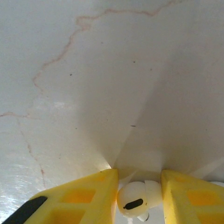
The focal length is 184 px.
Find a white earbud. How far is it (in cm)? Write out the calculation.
Location: (136, 198)
Endpoints: (117, 203), (161, 199)
Size in the image = √((161 - 117)² + (203 - 199)²) = 44 px
Real size ≈ 2.1 cm
Distance from the camera = focal length × real size / size in the image = 184 × 2.1 / 44 = 8.8 cm
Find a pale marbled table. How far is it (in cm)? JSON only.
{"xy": [129, 70], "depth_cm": 6.2}
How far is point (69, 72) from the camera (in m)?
0.06
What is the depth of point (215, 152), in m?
0.08
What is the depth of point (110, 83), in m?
0.07
